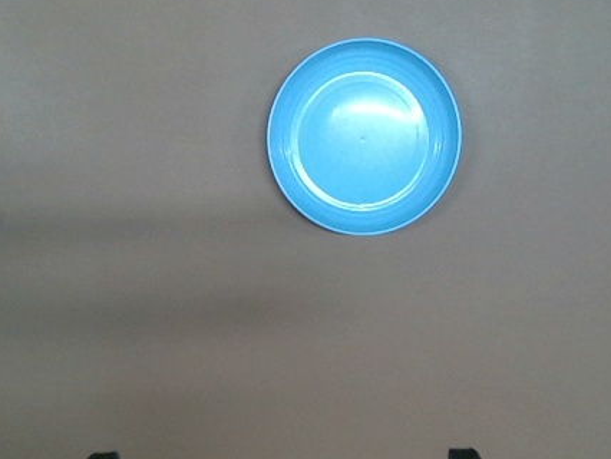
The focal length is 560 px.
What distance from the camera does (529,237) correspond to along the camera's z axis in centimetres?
60.3

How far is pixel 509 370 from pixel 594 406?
0.11 meters

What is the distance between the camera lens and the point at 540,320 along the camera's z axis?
2.026 feet

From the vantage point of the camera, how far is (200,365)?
2.095 ft

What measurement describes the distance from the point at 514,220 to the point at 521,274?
63 mm

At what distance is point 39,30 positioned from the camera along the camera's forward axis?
585mm

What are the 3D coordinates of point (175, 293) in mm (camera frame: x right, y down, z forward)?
(-145, 72, 626)

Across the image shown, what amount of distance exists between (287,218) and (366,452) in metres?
0.30

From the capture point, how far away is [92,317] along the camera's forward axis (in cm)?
63.4

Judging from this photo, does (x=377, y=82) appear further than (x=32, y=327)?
No

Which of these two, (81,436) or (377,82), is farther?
(81,436)

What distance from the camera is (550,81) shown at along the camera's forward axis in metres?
0.58

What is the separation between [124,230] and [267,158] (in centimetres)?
17.7

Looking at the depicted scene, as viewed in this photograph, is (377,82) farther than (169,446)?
No

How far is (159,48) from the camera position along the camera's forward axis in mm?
584

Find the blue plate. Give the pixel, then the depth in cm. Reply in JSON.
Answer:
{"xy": [365, 135], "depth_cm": 58.5}

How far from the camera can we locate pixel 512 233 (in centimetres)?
60.3

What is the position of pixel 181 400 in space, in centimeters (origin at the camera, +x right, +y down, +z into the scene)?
(-14.5, 20.1, 64.6)
